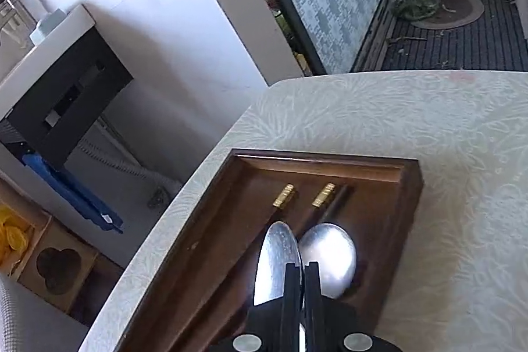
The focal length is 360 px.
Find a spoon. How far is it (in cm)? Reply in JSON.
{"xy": [325, 244], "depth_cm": 22.0}
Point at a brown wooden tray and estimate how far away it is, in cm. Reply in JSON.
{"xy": [196, 302], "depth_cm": 26.1}
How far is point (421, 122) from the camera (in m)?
0.298
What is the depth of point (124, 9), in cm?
65.6
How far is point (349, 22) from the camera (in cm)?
115.9
